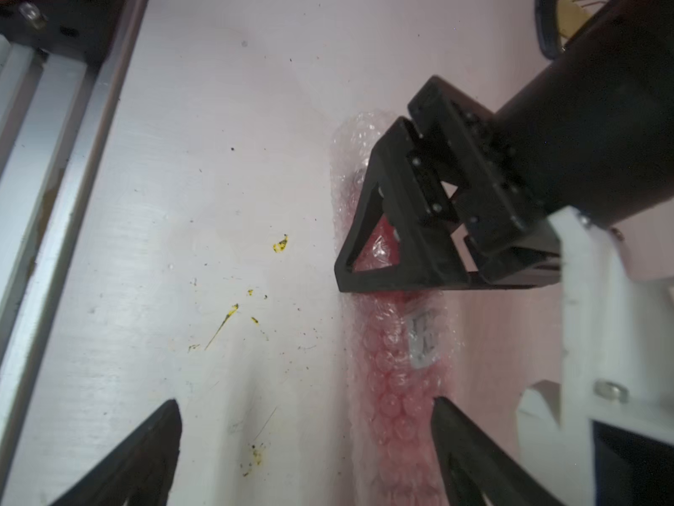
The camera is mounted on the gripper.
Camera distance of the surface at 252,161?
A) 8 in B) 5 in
A) 8 in

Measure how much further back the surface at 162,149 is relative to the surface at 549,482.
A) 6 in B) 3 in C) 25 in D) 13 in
B) 3 in

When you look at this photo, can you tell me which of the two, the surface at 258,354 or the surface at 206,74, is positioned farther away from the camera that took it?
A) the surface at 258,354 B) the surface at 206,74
B) the surface at 206,74

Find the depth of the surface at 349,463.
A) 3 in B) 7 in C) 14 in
B) 7 in

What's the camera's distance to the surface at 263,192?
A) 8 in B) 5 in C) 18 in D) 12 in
A) 8 in

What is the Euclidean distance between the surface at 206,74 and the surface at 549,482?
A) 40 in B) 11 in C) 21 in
B) 11 in

